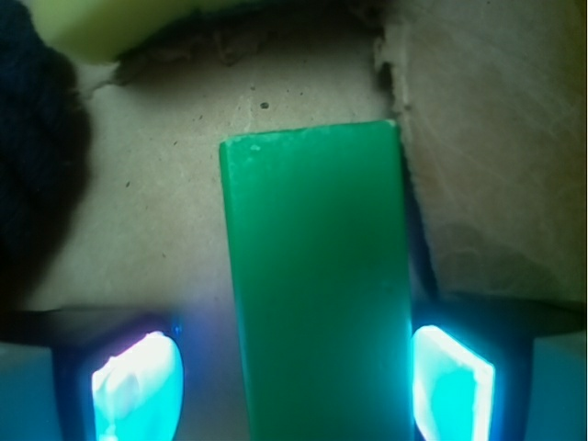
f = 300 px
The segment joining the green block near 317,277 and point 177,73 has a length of 0.05 m.
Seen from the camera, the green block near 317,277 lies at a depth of 0.06 m.
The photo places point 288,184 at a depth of 0.05 m.
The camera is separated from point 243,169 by 0.05 m.
